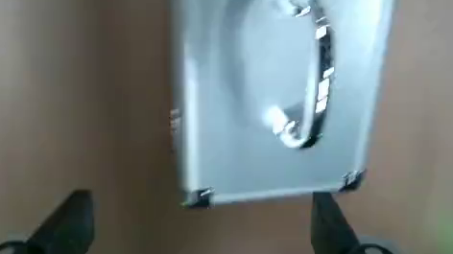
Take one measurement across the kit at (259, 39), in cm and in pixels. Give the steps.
Physical span ≈ 15.9 cm
Edges: (171, 35), (386, 47)
Apparent span = √((386 - 171)² + (47 - 35)²) = 215 px
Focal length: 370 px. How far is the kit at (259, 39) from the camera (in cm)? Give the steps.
Distance = focal length · physical span / apparent span = 370 · 15.9 / 215 = 27.4 cm
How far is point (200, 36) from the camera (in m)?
0.251
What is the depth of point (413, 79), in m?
0.477
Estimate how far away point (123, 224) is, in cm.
48.0
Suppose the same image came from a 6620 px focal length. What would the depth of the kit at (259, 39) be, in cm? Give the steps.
Distance = focal length · physical span / apparent span = 6620 · 15.9 / 215 = 489.6 cm
